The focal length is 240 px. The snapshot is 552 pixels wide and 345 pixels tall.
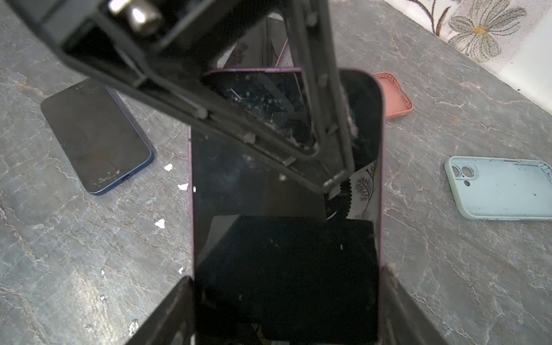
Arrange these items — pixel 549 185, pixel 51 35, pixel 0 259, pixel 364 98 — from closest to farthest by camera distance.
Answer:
pixel 51 35
pixel 364 98
pixel 0 259
pixel 549 185

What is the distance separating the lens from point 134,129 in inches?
11.44

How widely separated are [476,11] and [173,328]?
23.21 inches

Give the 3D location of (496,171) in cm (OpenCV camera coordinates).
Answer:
(29.0, -0.2, 30.8)

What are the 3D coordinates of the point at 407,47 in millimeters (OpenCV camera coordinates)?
(232, -207, 404)

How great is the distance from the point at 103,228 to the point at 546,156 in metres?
0.565

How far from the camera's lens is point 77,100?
0.301 metres

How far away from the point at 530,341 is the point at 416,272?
0.375 feet

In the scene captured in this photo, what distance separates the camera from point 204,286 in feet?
0.309

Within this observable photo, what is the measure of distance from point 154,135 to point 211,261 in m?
0.249

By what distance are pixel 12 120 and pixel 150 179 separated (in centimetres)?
18.5

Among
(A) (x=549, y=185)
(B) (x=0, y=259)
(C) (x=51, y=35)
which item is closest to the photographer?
(C) (x=51, y=35)

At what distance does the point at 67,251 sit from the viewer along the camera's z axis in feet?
0.791

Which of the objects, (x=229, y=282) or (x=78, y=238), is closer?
(x=229, y=282)

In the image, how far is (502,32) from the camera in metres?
0.385

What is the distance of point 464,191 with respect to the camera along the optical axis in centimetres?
29.2

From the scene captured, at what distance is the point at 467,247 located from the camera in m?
0.268

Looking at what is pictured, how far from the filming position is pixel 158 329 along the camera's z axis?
66 mm

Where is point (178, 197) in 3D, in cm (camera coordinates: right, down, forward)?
(-10.5, 2.4, 26.8)

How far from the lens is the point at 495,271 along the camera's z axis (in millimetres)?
260

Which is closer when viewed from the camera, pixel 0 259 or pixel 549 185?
pixel 0 259

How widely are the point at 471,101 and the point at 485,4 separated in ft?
0.580
